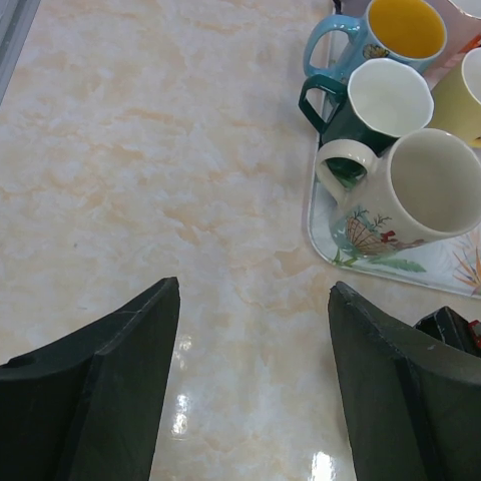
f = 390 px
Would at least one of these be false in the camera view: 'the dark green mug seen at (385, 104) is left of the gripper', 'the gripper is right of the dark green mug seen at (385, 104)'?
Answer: yes
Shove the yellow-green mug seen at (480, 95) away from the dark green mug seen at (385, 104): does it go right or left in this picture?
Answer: right
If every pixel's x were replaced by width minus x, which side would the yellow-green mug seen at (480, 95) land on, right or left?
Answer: left
